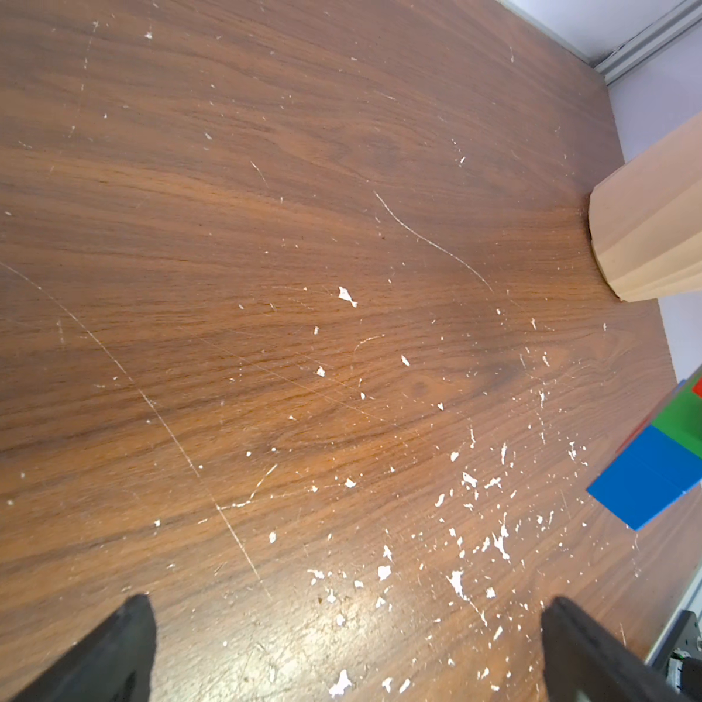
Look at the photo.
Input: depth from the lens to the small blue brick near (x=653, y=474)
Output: roughly 21.0 cm
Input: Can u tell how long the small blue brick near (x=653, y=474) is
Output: roughly 5.5 cm
